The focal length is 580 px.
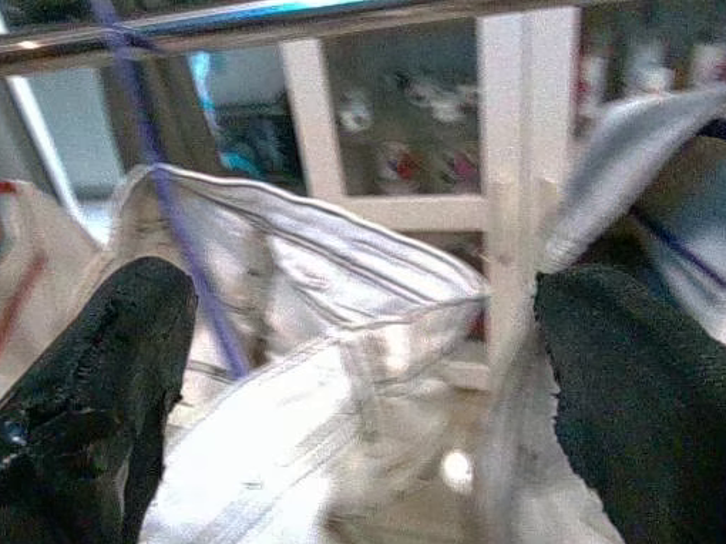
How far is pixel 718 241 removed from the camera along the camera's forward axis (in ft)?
0.843

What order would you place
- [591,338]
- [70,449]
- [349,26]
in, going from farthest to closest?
1. [349,26]
2. [591,338]
3. [70,449]

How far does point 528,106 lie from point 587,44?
0.123m

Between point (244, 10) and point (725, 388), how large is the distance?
20.4cm

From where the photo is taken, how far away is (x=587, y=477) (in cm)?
9.3

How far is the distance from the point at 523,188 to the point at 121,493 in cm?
88.9

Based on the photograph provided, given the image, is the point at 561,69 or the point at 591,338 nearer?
the point at 591,338

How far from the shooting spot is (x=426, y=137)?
0.979 meters

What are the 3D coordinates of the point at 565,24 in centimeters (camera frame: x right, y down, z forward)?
(26.5, -32.4, 75.8)

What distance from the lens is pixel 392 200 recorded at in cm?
96.9

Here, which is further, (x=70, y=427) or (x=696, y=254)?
(x=696, y=254)

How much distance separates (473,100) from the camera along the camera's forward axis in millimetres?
889

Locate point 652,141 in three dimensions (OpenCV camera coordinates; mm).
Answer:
(115, -52, 236)

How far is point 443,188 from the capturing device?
100.3 centimetres

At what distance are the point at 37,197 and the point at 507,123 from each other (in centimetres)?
64.6

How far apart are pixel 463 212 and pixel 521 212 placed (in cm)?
9.2

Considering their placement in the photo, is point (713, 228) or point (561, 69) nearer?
point (713, 228)

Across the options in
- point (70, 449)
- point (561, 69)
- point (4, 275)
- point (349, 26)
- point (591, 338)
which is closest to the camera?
point (70, 449)

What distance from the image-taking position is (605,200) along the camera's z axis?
0.245 m

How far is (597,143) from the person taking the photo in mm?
251

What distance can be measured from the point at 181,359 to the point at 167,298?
0.014 m

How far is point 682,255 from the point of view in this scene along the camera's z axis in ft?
0.890

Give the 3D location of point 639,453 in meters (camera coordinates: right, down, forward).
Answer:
(0.036, 0.024, 0.079)
